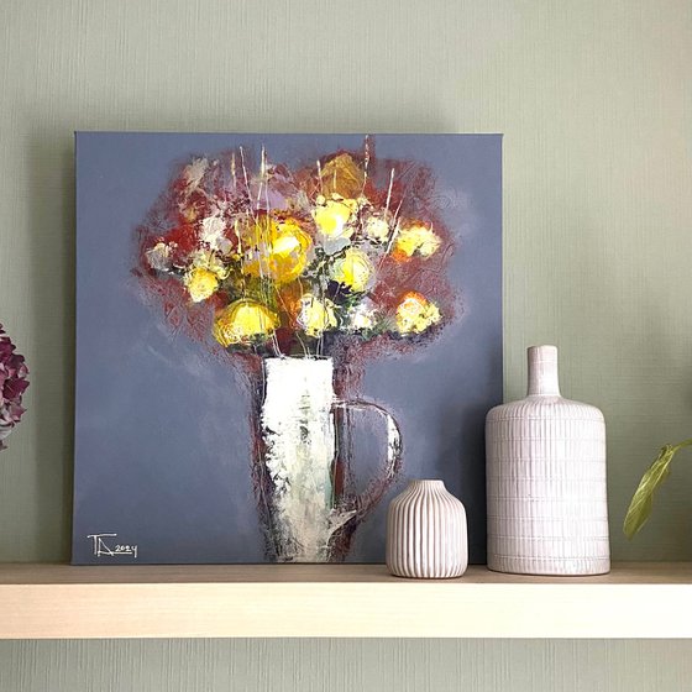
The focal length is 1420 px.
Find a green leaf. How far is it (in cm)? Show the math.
Position in the image: (648, 491)
Edges: (627, 536), (670, 445)
Size in the image = √((670 - 627)² + (536 - 445)²) = 101 px
Real size ≈ 9.1 cm
Distance = focal length × real size / size in the image = 1420 × 9.1 / 101 = 127.9 cm
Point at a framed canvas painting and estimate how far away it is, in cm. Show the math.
Position in the image: (281, 340)
Edges: (73, 559), (485, 136)
Size in the image = √((485 - 73)² + (559 - 136)²) = 590 px
Real size ≈ 56.0 cm
Distance = focal length × real size / size in the image = 1420 × 56.0 / 590 = 134.8 cm
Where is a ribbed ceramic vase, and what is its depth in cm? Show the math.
Position in the image: (548, 480)
Edges: (540, 346), (550, 573)
Size in the image = √((550 - 540)² + (573 - 346)²) = 227 px
Real size ≈ 20.3 cm
Distance = focal length × real size / size in the image = 1420 × 20.3 / 227 = 127.0 cm
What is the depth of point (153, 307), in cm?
135.3
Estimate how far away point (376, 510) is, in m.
1.339
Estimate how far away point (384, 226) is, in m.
1.362
